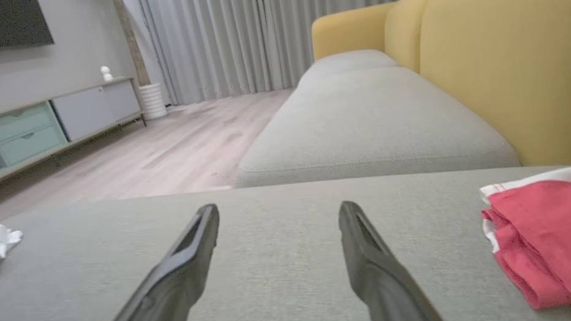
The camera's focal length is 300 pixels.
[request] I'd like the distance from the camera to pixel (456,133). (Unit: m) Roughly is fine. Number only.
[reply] 0.6
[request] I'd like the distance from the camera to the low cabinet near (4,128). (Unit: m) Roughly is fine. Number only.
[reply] 1.7
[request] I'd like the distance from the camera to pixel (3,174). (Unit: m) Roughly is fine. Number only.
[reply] 1.7
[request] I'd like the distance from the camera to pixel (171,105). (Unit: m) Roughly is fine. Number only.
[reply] 4.0
